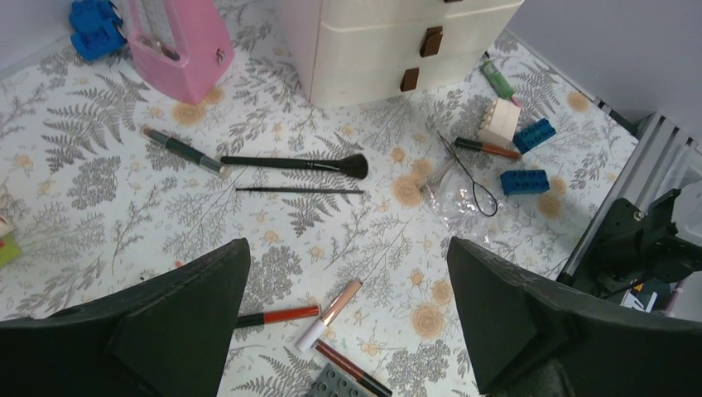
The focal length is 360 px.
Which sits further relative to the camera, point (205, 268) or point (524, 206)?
point (524, 206)

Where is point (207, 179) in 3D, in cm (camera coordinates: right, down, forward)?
(-18.4, -2.9, 44.9)

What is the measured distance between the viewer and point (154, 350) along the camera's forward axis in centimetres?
8.0

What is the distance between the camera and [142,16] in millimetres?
391

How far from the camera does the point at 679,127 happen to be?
2.071ft

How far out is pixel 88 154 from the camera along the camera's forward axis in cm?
43.3

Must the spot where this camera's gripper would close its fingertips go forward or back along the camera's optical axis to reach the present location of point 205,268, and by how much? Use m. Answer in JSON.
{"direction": "back", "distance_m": 0.043}

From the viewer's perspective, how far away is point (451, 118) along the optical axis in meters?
0.548

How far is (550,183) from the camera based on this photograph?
21.39 inches

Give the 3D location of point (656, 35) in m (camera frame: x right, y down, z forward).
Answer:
(0.486, -0.266, 0.564)

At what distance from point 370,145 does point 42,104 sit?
42.2 centimetres

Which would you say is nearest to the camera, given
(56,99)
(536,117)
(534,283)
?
(534,283)

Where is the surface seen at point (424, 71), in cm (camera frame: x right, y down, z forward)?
(10.1, -18.4, 49.9)

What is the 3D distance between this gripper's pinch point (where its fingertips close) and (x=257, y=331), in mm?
304

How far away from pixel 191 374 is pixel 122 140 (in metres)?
0.445

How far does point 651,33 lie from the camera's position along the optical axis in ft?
1.859

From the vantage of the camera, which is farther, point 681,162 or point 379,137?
point 681,162

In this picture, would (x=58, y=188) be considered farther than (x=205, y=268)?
Yes

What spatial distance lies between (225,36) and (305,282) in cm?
33.9

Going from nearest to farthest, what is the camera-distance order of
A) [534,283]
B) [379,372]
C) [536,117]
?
[534,283]
[379,372]
[536,117]

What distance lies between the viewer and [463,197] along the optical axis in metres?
0.508

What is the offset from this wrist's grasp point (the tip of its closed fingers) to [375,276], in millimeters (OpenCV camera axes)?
(31, 75, 299)

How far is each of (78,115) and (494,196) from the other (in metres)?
0.568

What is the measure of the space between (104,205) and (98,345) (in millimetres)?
434

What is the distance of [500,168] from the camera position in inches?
21.06

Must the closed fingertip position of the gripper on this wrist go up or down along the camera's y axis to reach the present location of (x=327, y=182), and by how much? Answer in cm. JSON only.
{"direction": "up", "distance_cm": 4.6}

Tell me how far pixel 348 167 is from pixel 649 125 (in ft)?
1.826
